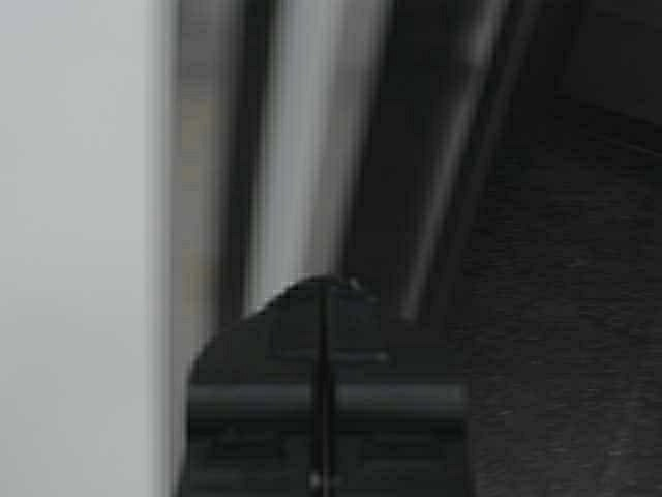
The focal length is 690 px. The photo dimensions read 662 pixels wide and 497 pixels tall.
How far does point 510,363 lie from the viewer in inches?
55.75

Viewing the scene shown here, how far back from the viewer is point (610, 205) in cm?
194.8

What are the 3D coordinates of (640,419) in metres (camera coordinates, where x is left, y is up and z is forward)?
(-0.597, -0.296, 1.332)

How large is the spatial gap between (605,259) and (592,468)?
0.674 metres

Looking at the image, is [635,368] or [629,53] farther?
[629,53]

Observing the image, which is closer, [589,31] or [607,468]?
[607,468]

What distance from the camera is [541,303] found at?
1.576 m

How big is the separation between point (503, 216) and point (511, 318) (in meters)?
0.405

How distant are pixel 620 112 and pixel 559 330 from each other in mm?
1072

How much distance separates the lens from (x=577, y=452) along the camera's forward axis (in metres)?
1.259

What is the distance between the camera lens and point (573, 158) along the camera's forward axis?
2143 millimetres

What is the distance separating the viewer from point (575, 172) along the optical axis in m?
2.074

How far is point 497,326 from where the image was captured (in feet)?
4.925

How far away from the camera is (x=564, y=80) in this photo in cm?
228.3

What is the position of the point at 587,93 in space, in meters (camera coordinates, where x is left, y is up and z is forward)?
(-0.838, 0.577, 2.268)

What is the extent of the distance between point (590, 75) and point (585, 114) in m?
0.126

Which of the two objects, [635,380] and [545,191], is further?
[545,191]

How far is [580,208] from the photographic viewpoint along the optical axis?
191.8 cm

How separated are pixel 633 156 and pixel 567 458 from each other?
1298mm

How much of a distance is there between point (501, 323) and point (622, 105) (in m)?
1.135

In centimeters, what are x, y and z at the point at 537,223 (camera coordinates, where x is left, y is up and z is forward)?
(-54.5, 12.0, 183.4)
